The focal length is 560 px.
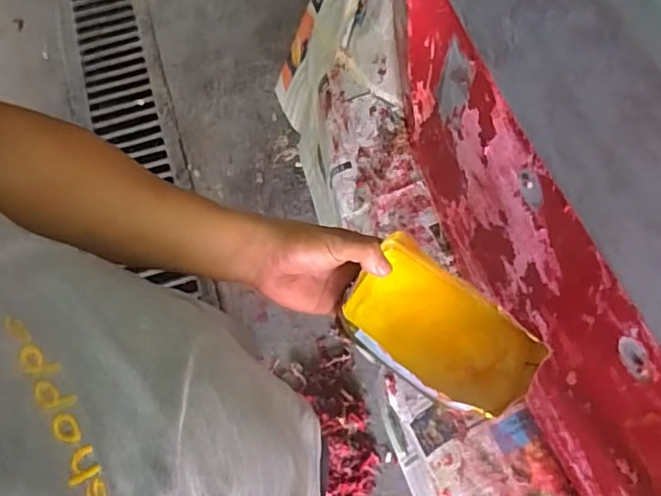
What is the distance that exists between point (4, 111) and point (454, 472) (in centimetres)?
57.0

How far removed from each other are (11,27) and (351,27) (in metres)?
1.607

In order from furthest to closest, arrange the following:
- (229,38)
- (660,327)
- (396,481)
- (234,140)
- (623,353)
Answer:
(229,38) → (234,140) → (396,481) → (623,353) → (660,327)

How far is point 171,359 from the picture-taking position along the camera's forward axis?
0.330 meters

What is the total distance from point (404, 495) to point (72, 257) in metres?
1.090

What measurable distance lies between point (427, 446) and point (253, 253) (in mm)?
362

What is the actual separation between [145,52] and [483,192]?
58.17 inches

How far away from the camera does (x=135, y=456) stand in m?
0.284

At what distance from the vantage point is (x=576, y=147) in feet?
1.356

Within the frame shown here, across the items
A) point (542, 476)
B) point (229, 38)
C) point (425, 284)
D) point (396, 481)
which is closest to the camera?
point (425, 284)

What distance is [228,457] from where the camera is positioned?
0.337 meters

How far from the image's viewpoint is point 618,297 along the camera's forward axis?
478 mm

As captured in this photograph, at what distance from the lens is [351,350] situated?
1.373 metres

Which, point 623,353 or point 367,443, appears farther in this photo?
point 367,443

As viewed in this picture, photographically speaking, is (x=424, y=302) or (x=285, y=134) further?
(x=285, y=134)

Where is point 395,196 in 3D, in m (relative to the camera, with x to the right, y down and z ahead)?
(0.094, -0.075, 0.801)

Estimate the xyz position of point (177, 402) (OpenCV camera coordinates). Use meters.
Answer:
(-0.083, 0.084, 0.312)

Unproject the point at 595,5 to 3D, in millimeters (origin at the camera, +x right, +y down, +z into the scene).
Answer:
(173, -158, 355)

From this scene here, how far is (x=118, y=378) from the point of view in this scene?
0.975 ft

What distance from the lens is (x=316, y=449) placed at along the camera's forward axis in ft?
1.916

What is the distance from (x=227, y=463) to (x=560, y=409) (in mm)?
404

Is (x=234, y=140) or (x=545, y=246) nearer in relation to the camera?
(x=545, y=246)

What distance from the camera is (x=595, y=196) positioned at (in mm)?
404
